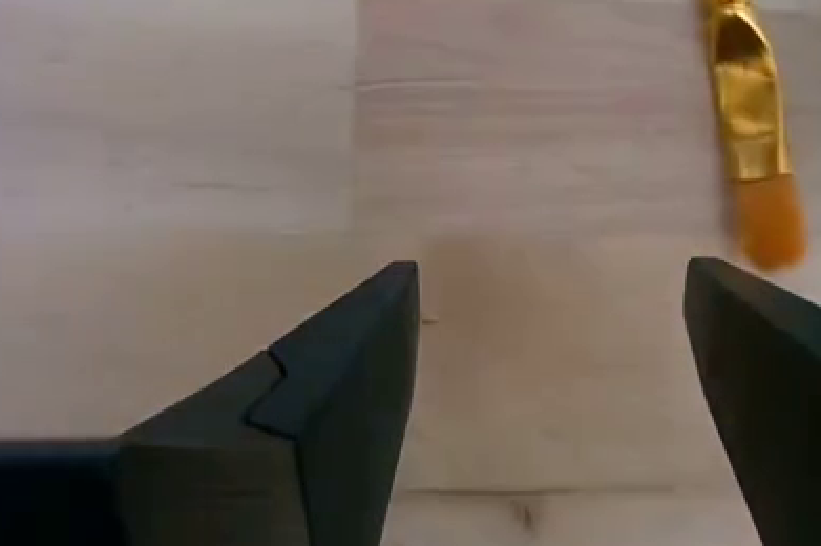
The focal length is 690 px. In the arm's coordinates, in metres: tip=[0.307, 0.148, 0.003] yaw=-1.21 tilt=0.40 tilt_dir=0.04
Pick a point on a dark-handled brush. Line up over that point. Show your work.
Dark-handled brush: at (740, 80)
Going straight down, the gripper lands at: (550, 286)
Gap right in the image ≈ 0.035 m
Gap up in the image ≈ 0.037 m
Image right, in the arm's axes = (cos(yaw), sin(yaw)) = (cos(-1.21), sin(-1.21)) = (0.353, -0.936)
Image up, in the arm's axes = (-sin(yaw), cos(yaw)) = (0.936, 0.353)
Move = gap right × image right + gap up × image up = 0.035 × (0.353, -0.936) + 0.037 × (0.936, 0.353) = (0.047, -0.020) m
Goal = tip + move = (0.307, 0.148) + (0.047, -0.020) = (0.354, 0.128) m
Length of the move = √(0.047² + (-0.020)²) = 0.051 m
Already lined up (within 0.02 m)? 0.051 ≥ 0.02, so no
